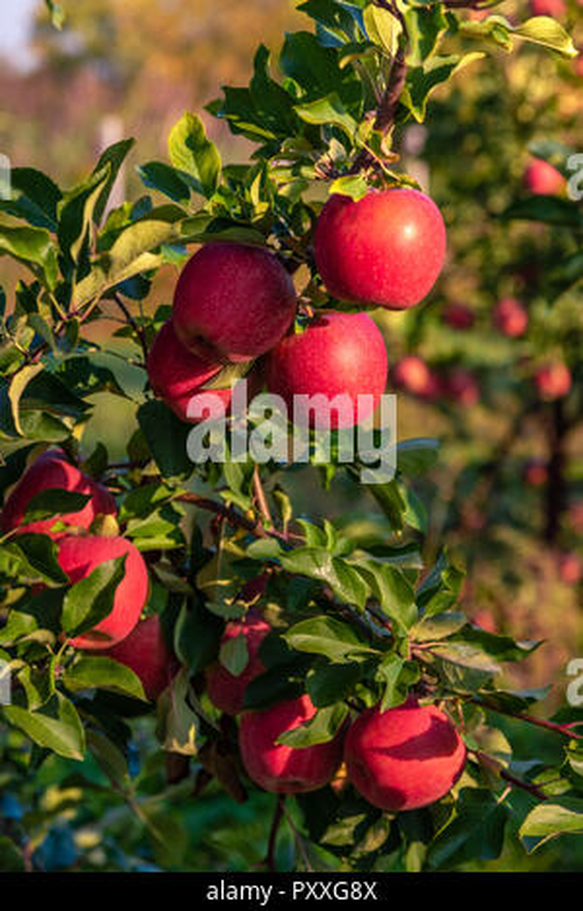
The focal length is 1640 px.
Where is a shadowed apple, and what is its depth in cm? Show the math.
Location: (232, 303)
Opposite edges: (183, 344), (278, 263)
Size in the image = √((278 − 183)² + (344 − 263)²) = 125 px
Real size ≈ 7.5 cm
Distance from the camera = focal length × real size ÷ size in the image = 1640 × 7.5 ÷ 125 = 98.4 cm
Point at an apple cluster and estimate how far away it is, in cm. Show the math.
Location: (265, 309)
Opposite edges: (152, 383), (444, 236)
Size in the image = √((444 − 152)² + (383 − 236)²) = 327 px
Real size ≈ 19.7 cm
Distance from the camera = focal length × real size ÷ size in the image = 1640 × 19.7 ÷ 327 = 98.8 cm
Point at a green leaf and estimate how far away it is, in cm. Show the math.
Location: (327, 640)
Opposite edges: (286, 632), (374, 649)
Size in the image = √((374 − 286)² + (649 − 632)²) = 90 px
Real size ≈ 5.5 cm
Distance from the camera = focal length × real size ÷ size in the image = 1640 × 5.5 ÷ 90 = 100.2 cm
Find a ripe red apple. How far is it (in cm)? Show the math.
Location: (381, 247)
Opposite edges: (315, 251), (444, 243)
Size in the image = √((444 − 315)² + (251 − 243)²) = 129 px
Real size ≈ 7.7 cm
Distance from the camera = focal length × real size ÷ size in the image = 1640 × 7.7 ÷ 129 = 97.9 cm
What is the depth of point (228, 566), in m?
1.100
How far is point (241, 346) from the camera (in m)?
0.989
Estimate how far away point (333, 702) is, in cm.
101.9
